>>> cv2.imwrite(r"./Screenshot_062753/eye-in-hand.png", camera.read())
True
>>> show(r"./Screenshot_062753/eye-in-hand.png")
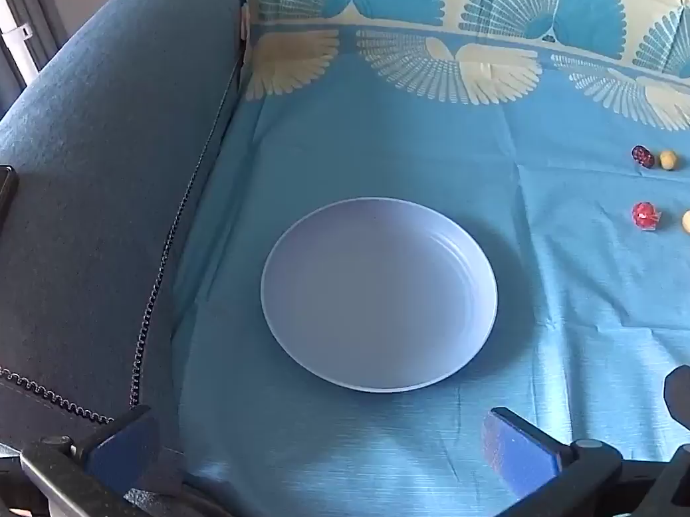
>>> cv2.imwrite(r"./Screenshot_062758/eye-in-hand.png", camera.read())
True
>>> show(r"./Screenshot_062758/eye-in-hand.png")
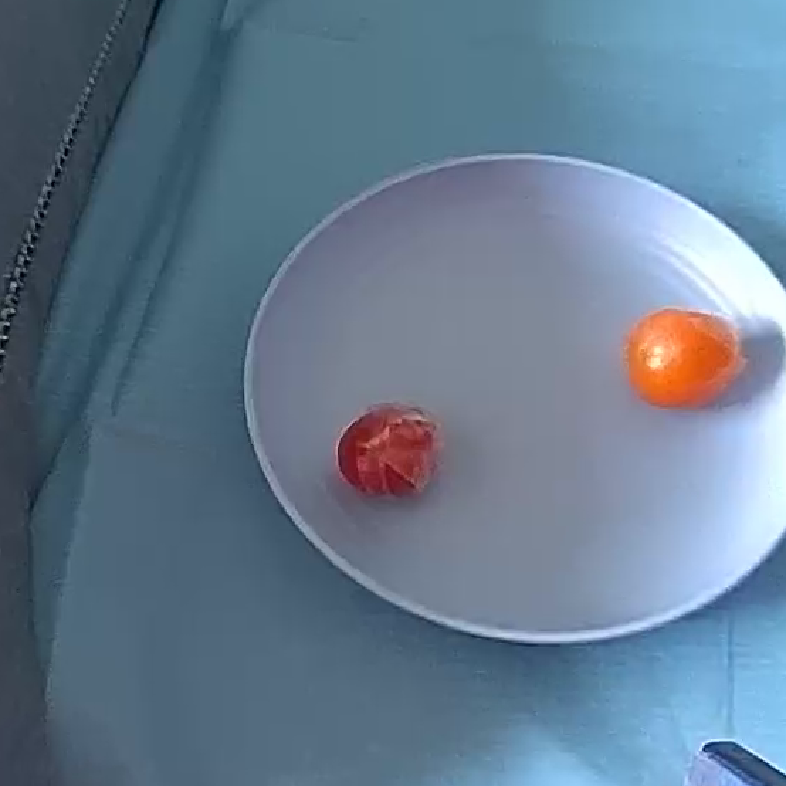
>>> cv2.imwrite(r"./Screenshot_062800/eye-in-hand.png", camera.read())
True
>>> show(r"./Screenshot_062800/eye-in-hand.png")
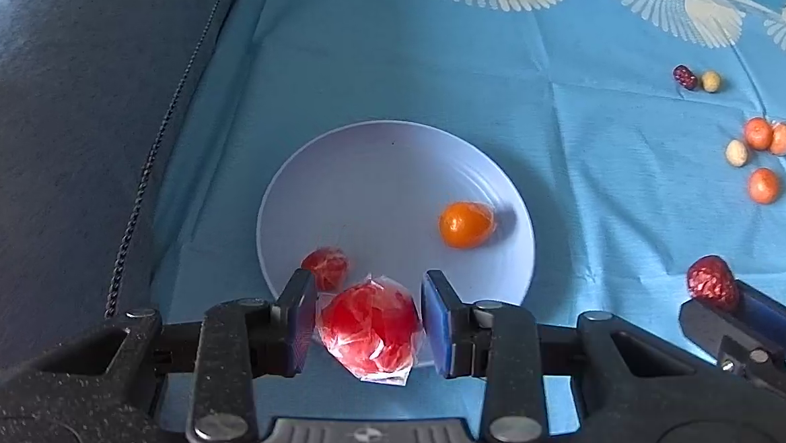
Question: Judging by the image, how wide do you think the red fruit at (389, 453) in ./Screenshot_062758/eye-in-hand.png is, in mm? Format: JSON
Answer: {"result_mm": 34}

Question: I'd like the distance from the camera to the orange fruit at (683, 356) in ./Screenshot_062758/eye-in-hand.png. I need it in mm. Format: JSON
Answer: {"result_mm": 337}

